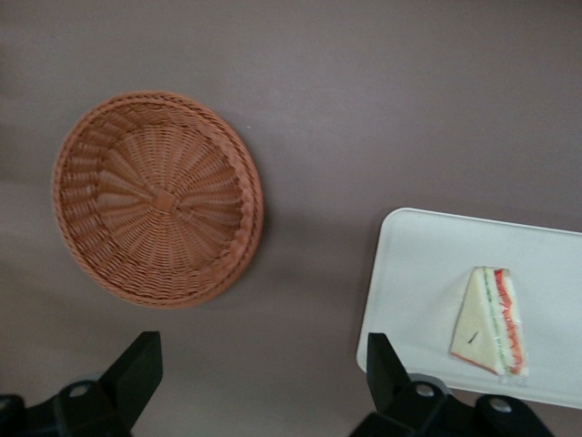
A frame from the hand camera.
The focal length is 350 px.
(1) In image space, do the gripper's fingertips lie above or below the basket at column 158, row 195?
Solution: below
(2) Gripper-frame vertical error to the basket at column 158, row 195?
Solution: 34 millimetres up
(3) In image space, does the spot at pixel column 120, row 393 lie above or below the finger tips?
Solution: below
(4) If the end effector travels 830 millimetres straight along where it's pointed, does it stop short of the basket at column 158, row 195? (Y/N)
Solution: N
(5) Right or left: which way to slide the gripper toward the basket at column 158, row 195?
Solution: left
